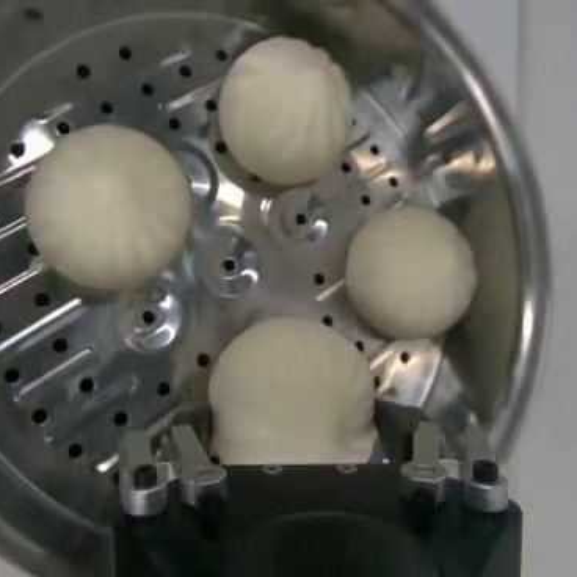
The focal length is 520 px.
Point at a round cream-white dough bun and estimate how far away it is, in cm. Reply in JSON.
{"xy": [286, 115], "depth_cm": 25.6}
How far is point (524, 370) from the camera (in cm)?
23.6
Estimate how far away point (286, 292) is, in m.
0.288
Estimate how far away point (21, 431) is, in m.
0.235
